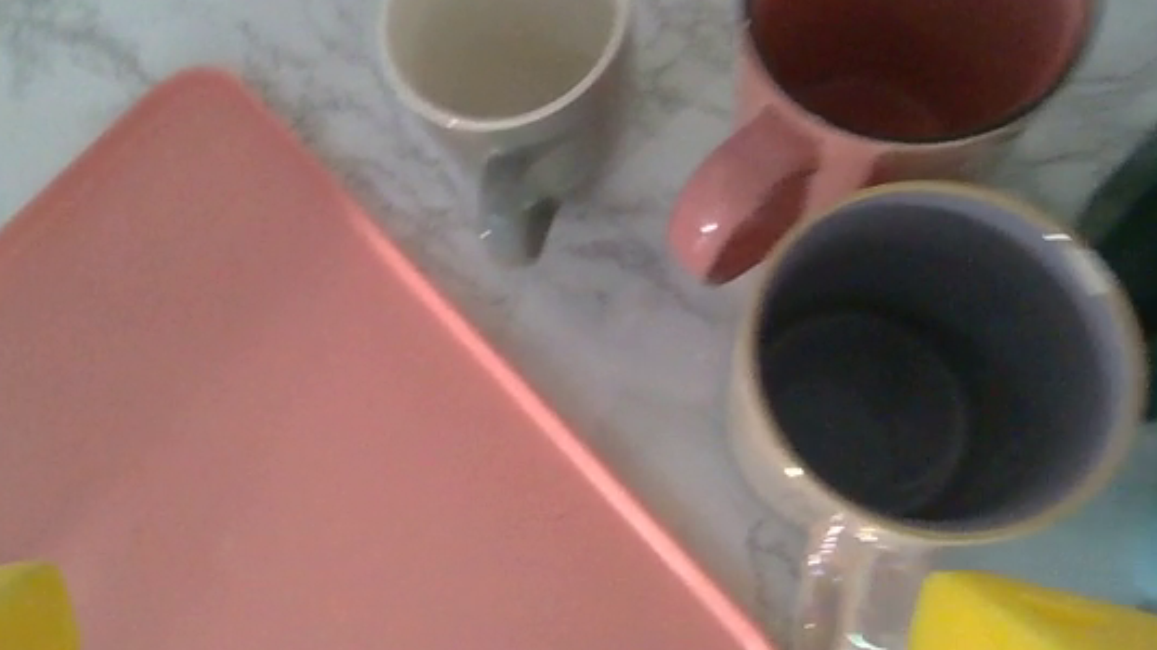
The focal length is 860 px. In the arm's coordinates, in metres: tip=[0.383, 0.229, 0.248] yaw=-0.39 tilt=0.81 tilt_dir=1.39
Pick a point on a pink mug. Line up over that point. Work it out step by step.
Pink mug: at (911, 5)
Spot straight below the gripper: (630, 605)
Offset right in the picture ≈ 0.099 m
Offset up in the picture ≈ 0.173 m
Picture right, in the arm's axes = (cos(yaw), sin(yaw)) = (cos(-0.39), sin(-0.39)) = (0.925, -0.380)
Picture up, in the arm's axes = (-sin(yaw), cos(yaw)) = (0.380, 0.925)
Move = offset right × picture right + offset up × picture up = 0.099 × (0.925, -0.380) + 0.173 × (0.380, 0.925) = (0.157, 0.122) m
New position = tip + move = (0.383, 0.229) + (0.157, 0.122) = (0.540, 0.351) m
Length of the move = √(0.157² + 0.122²) = 0.199 m
Lined up before the move (within 0.02 m)? 0.199 ≥ 0.02, so no
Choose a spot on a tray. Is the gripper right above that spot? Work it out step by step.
Tray: at (293, 471)
Spot straight below the gripper: (630, 605)
Offset right in the picture ≈ -0.133 m
Offset up in the picture ≈ 0.050 m
Picture right, in the arm's axes = (cos(yaw), sin(yaw)) = (cos(-0.39), sin(-0.39)) = (0.925, -0.380)
Picture up, in the arm's axes = (-sin(yaw), cos(yaw)) = (0.380, 0.925)
Move = offset right × picture right + offset up × picture up = -0.133 × (0.925, -0.380) + 0.050 × (0.380, 0.925) = (-0.104, 0.097) m
New position = tip + move = (0.383, 0.229) + (-0.104, 0.097) = (0.279, 0.326) m
Length of the move = √((-0.104)² + 0.097²) = 0.142 m
Lined up (within 0.02 m)? 0.142 ≥ 0.02, so no
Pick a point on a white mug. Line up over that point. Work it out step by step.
White mug: at (508, 27)
Spot straight below the gripper: (630, 605)
Offset right in the picture ≈ -0.030 m
Offset up in the picture ≈ 0.196 m
Picture right, in the arm's axes = (cos(yaw), sin(yaw)) = (cos(-0.39), sin(-0.39)) = (0.925, -0.380)
Picture up, in the arm's axes = (-sin(yaw), cos(yaw)) = (0.380, 0.925)
Move = offset right × picture right + offset up × picture up = -0.030 × (0.925, -0.380) + 0.196 × (0.380, 0.925) = (0.047, 0.193) m
New position = tip + move = (0.383, 0.229) + (0.047, 0.193) = (0.430, 0.422) m
Length of the move = √(0.047² + 0.193²) = 0.199 m
Lined up before the move (within 0.02 m)? 0.199 ≥ 0.02, so no
